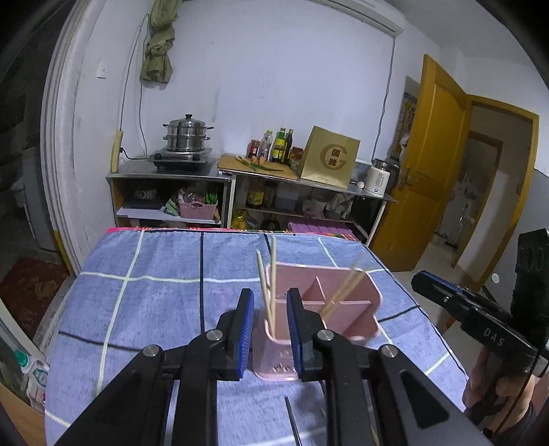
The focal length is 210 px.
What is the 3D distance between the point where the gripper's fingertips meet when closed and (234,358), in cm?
6.3

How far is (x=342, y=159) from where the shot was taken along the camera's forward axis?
1.087 meters

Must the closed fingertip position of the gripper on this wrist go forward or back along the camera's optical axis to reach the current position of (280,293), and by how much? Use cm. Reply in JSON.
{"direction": "forward", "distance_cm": 15.2}

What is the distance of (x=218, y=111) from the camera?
1232mm

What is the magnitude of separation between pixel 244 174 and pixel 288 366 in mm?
973

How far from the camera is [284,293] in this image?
0.931 ft

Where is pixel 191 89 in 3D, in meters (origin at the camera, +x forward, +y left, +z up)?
(1.107, 0.555, 1.045)

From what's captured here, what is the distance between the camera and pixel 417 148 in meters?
1.152

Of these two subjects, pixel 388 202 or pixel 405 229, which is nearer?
pixel 388 202

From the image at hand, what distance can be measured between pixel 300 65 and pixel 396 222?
1.407m

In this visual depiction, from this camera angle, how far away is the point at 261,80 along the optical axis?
115.5 cm

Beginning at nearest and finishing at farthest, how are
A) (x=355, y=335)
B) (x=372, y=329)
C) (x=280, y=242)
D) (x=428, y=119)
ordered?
(x=372, y=329)
(x=355, y=335)
(x=280, y=242)
(x=428, y=119)

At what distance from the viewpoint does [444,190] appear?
1412mm

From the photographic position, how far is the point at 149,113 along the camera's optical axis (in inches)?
44.16

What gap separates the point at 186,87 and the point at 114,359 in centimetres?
156.2

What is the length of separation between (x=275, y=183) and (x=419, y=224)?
1.330 metres

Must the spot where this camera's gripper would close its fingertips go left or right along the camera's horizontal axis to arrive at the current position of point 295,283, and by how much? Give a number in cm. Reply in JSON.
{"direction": "right", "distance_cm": 3.2}

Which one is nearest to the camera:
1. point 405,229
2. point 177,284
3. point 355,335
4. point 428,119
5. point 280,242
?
point 355,335

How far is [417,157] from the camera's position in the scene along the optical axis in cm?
119.5

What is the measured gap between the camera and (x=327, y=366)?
0.208 feet

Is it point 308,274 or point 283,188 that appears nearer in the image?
point 308,274

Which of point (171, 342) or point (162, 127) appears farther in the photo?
point (162, 127)

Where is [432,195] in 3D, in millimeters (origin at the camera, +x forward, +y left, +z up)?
(1411, -1389, 389)

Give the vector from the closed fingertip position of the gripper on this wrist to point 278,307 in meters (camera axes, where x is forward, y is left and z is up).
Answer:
(0.104, -0.007, -0.043)

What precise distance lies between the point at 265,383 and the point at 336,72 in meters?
1.780

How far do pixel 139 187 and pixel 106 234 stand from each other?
0.845m

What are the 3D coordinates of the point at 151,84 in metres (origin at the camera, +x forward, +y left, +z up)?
(1.005, 0.855, 1.104)
